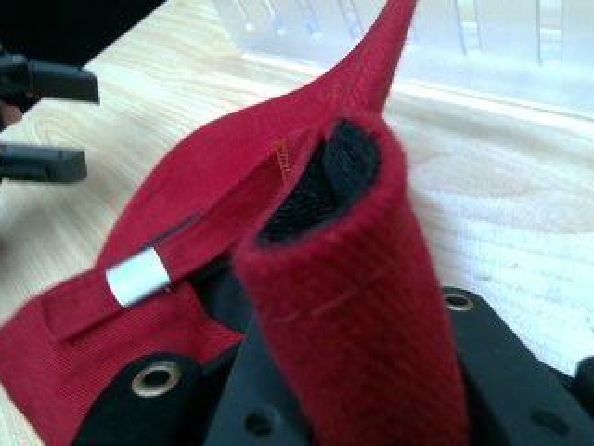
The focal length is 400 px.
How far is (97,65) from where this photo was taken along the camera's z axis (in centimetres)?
48.8

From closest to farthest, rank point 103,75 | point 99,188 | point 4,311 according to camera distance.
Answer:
point 4,311 < point 99,188 < point 103,75

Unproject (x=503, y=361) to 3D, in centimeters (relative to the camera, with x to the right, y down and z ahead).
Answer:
(3.2, 2.2, 6.1)

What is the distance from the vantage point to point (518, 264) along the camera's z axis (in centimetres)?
16.7

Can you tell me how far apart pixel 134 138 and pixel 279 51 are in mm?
145

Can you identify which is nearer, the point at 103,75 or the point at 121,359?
the point at 121,359

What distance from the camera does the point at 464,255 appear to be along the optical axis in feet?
0.58

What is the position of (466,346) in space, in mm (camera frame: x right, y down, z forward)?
(28, 20, 65)

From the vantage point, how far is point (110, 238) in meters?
0.27

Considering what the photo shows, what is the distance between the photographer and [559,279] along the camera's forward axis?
0.515ft

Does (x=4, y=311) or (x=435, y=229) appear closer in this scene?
(x=435, y=229)

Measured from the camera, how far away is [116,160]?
0.34 metres

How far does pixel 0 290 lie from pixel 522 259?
1.106ft

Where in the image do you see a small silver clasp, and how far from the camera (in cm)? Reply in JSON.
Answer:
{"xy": [138, 277], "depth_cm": 20.9}

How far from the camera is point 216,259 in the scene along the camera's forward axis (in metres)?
0.22

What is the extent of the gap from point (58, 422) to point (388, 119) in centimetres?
23.4

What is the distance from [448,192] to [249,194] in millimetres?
104

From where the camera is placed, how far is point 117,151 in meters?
0.35
